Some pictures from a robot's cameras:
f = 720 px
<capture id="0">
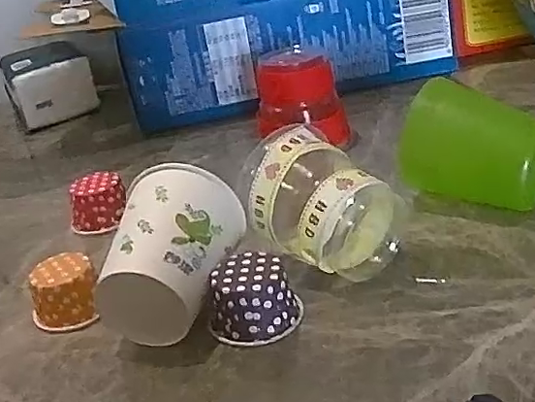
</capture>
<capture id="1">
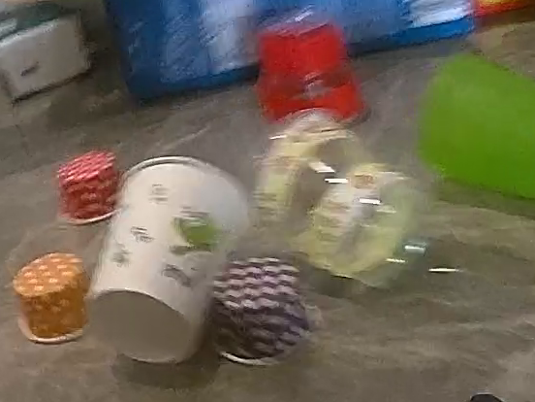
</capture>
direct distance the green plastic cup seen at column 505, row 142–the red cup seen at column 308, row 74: 16.9 centimeters
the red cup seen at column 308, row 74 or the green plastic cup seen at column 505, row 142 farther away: The red cup
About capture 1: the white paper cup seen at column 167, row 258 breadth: 5.7 centimeters
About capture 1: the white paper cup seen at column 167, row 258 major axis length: 10.2 centimeters
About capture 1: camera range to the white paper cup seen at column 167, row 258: 32.0 centimeters
